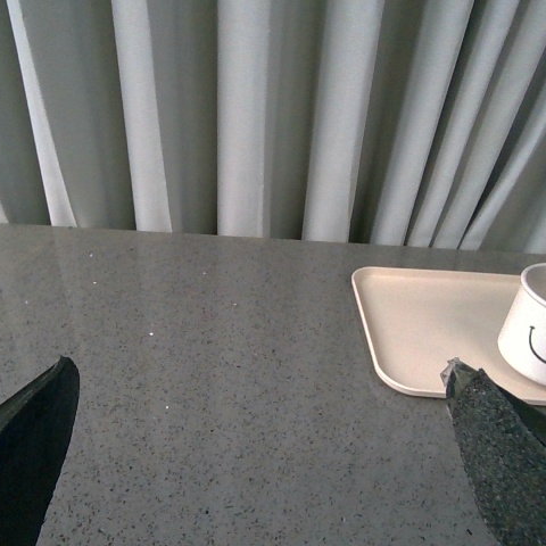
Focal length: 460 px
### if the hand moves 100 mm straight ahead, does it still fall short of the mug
Yes

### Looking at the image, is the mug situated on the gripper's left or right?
Right

